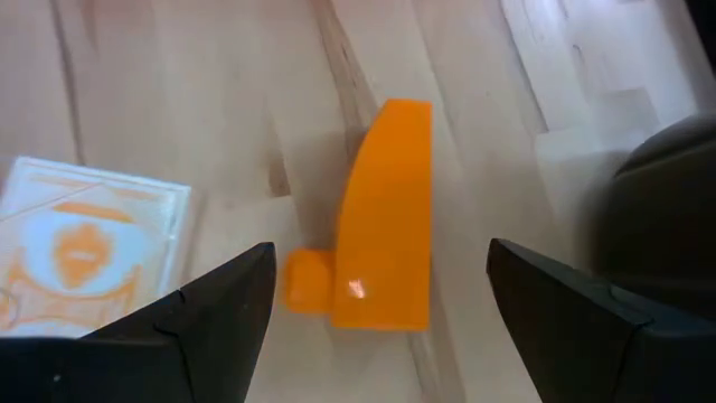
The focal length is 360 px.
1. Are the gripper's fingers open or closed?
The gripper's fingers are open.
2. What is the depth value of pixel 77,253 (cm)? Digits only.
14.0
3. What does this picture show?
A gripper's two black fingers are on either side of a bright orange object on a light wooden surface, with an orange and white card-like item to the left and a dark, blurry object to the right.
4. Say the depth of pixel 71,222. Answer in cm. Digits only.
14.1
